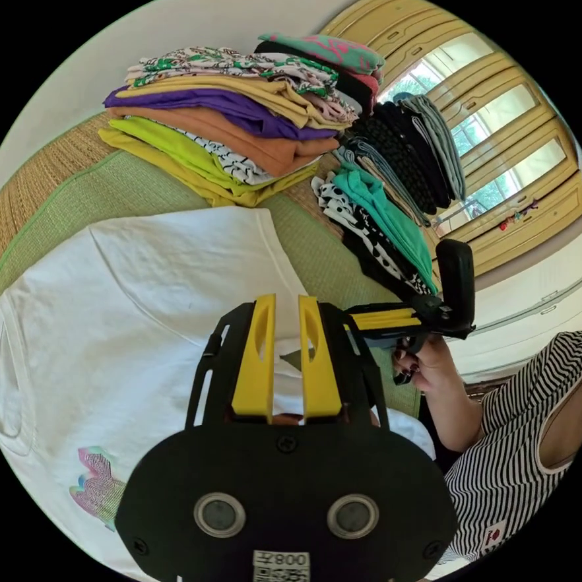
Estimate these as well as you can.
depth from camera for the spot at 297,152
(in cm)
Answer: 21.3
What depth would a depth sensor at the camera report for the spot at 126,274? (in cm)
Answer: 14.1
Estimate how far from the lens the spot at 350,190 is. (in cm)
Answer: 33.1
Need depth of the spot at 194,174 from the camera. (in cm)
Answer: 21.7
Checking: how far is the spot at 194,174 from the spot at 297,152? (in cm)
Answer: 14.7
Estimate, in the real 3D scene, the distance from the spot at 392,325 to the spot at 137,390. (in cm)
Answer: 24.7
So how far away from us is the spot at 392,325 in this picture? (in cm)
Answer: 15.9
